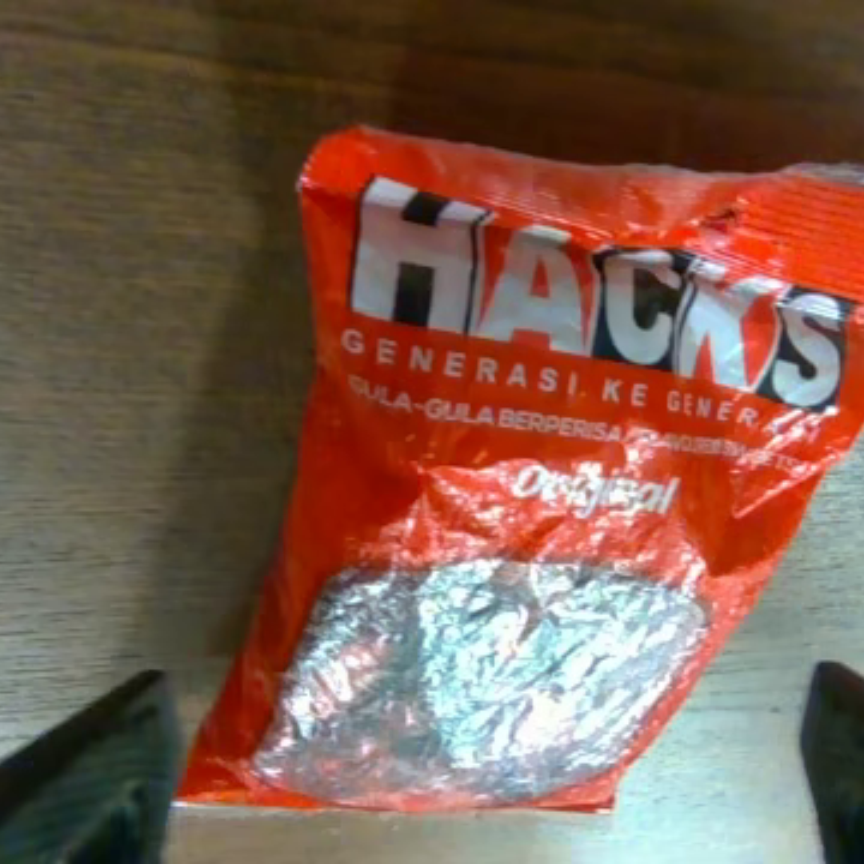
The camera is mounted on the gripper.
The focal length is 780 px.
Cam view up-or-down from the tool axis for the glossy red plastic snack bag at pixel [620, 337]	Up
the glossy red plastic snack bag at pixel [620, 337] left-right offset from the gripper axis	Right 0.02 meters
